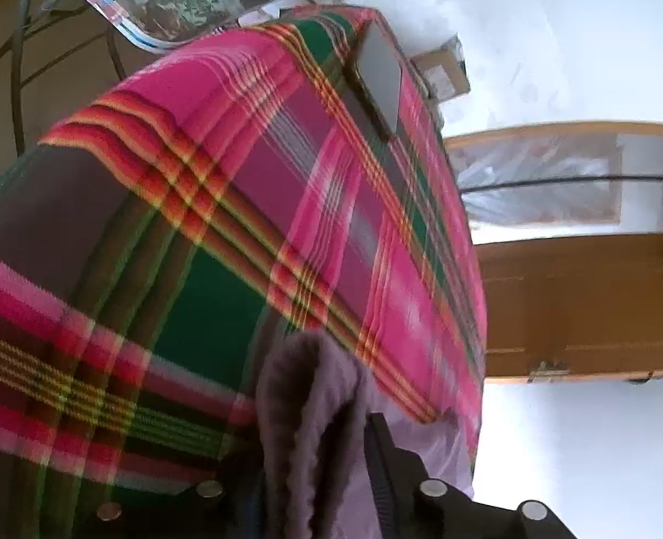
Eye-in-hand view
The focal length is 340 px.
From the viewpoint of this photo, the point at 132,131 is 8.3 cm away.
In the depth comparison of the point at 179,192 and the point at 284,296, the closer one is the point at 179,192.
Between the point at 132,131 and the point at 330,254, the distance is 11.2 cm.
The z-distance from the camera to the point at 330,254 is 17.2 cm.
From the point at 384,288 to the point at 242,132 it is 14.4 cm.
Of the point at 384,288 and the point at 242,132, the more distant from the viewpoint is the point at 384,288.
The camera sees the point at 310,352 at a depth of 11.6 cm.
